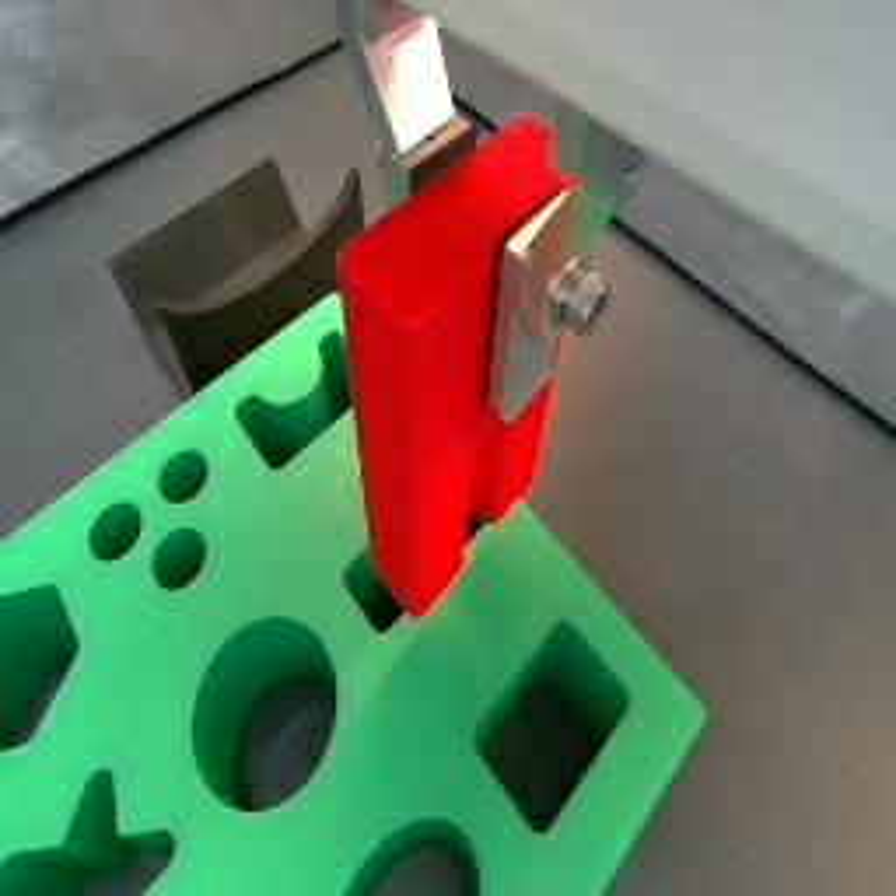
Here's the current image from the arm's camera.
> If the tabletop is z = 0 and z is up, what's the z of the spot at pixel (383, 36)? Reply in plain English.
Measured up from the tabletop, the spot at pixel (383, 36) is at 19.6 cm.
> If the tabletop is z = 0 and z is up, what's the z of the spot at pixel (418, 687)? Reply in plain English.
Measured up from the tabletop, the spot at pixel (418, 687) is at 5.0 cm.
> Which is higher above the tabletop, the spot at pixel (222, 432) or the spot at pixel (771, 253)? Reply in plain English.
The one that's higher is the spot at pixel (222, 432).
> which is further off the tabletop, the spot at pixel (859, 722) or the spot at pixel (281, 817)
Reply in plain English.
Of the spot at pixel (859, 722) and the spot at pixel (281, 817), the spot at pixel (281, 817) is higher.
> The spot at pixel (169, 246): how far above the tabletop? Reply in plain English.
Relative to the tabletop, the height of the spot at pixel (169, 246) is 3.2 cm.
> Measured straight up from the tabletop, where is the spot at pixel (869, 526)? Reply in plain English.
Measured up from the tabletop, the spot at pixel (869, 526) is at 0.0 cm.
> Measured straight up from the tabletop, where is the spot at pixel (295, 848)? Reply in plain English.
Relative to the tabletop, the height of the spot at pixel (295, 848) is 5.0 cm.
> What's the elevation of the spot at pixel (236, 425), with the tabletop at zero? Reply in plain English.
The spot at pixel (236, 425) is 4.9 cm above the tabletop.
